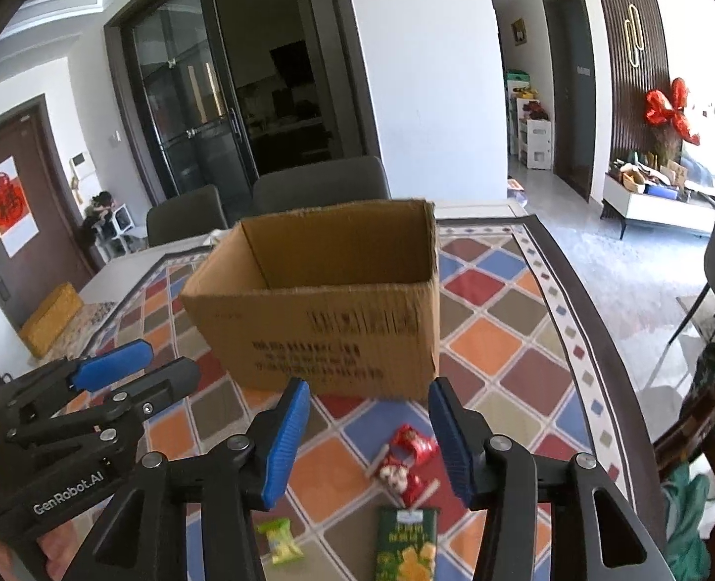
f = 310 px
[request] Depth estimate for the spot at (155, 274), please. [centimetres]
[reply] 68.4 centimetres.
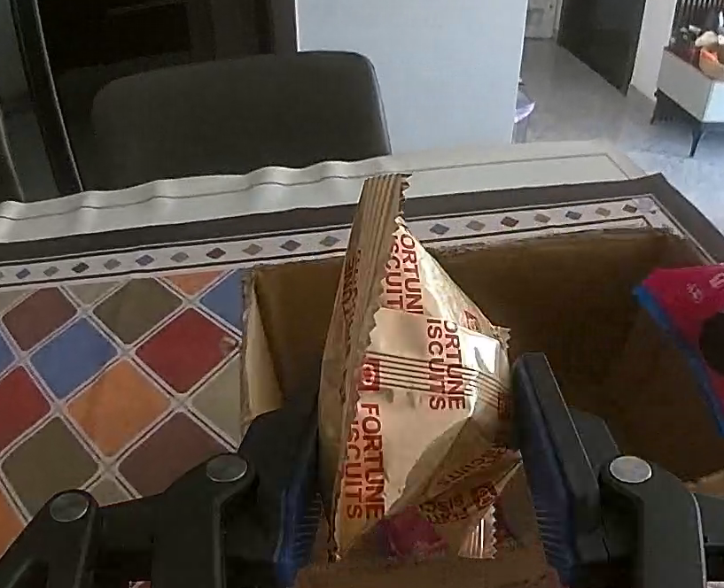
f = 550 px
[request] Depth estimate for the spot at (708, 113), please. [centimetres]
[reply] 186.8 centimetres.
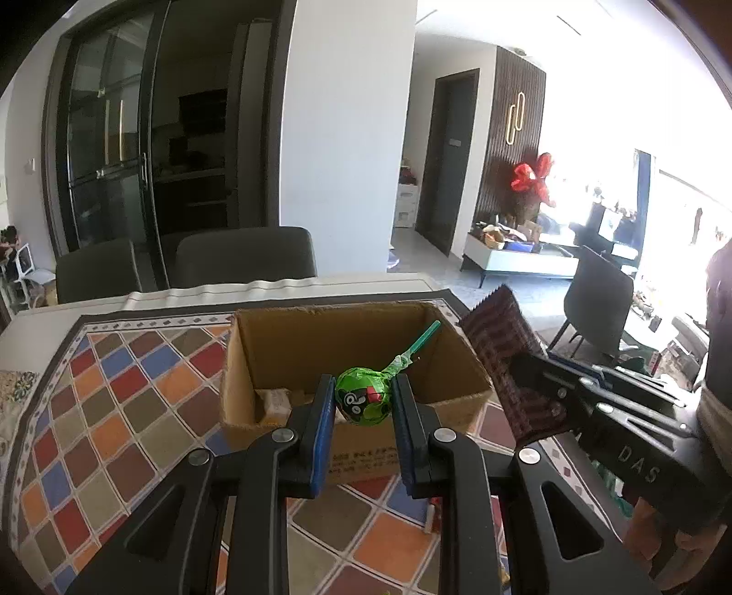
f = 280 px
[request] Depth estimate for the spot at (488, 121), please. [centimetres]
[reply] 188.0 centimetres.
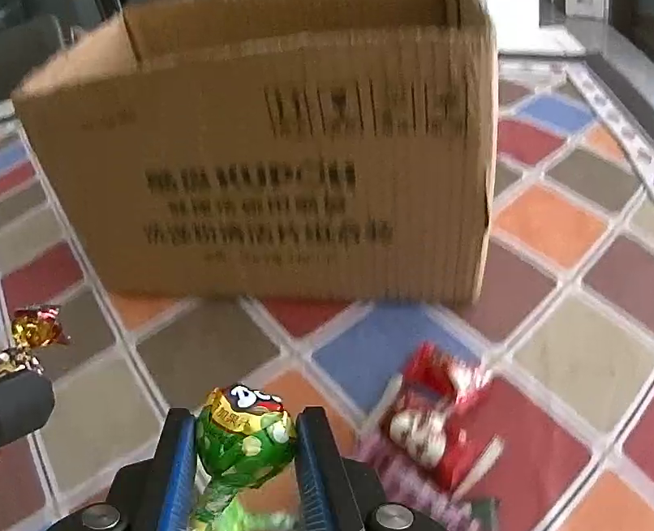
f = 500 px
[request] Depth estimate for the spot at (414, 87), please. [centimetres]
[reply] 18.1 centimetres.
